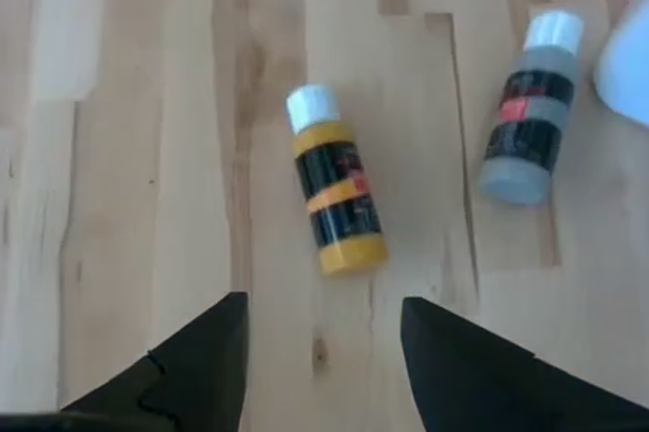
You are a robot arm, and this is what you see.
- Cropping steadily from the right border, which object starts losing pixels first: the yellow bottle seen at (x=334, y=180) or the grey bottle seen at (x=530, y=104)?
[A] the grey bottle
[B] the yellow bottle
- [A]
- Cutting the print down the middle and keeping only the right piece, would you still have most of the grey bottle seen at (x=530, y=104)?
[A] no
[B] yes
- [B]
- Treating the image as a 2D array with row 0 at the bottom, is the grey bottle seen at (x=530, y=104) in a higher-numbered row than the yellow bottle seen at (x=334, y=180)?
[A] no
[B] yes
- [B]
